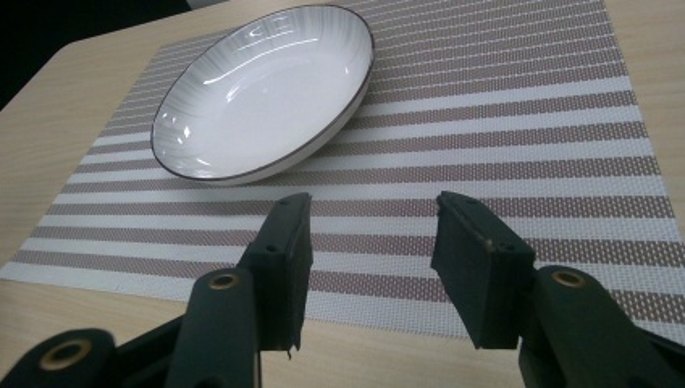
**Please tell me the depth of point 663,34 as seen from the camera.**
Its depth is about 208 mm.

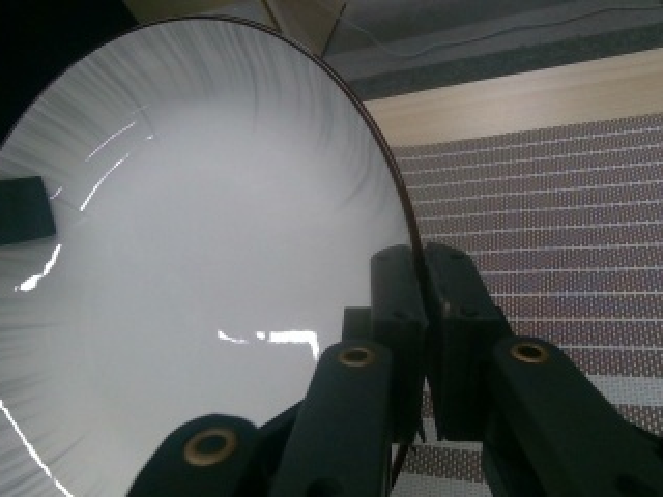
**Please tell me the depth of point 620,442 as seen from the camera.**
Its depth is about 49 mm.

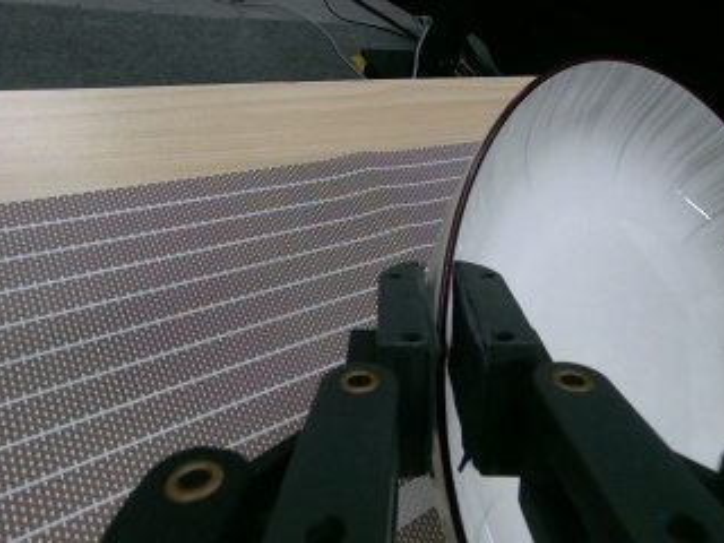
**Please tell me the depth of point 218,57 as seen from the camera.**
Its depth is about 1284 mm.

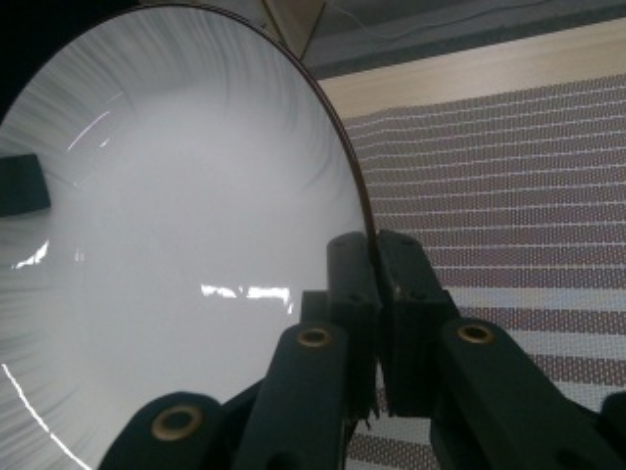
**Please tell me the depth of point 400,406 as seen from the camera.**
Its depth is about 76 mm.

